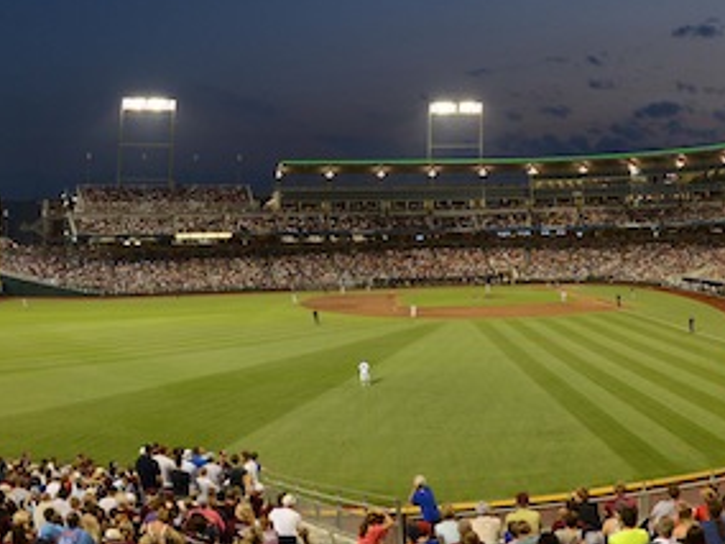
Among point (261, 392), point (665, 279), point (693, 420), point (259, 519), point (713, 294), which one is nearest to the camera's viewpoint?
point (259, 519)

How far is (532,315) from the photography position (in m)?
48.3

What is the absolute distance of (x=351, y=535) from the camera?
1520cm

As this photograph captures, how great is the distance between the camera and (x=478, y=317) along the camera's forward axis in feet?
158

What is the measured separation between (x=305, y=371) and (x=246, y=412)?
656 centimetres

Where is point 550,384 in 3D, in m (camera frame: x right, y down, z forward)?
(6.61, 3.90, 26.84)

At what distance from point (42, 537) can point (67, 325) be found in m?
43.0

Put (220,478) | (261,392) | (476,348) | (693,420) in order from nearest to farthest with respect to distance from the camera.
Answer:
(220,478), (693,420), (261,392), (476,348)

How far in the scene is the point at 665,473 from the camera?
1742 centimetres

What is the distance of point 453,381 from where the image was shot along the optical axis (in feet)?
92.1

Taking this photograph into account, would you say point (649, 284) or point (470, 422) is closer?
point (470, 422)

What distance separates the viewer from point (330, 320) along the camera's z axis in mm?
48892

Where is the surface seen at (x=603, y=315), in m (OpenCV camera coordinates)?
(14.88, 2.67, 46.71)

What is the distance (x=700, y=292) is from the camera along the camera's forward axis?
185 feet

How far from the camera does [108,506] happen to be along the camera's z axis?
477 inches

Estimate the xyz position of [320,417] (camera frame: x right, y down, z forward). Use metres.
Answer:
(-1.09, 4.25, 23.62)

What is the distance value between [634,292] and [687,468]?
152 ft

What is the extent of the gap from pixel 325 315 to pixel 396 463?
1310 inches

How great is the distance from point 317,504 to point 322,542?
3015mm

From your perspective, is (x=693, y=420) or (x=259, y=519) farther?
(x=693, y=420)

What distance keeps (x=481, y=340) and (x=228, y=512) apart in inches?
1061

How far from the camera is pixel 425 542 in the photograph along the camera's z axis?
9.68m
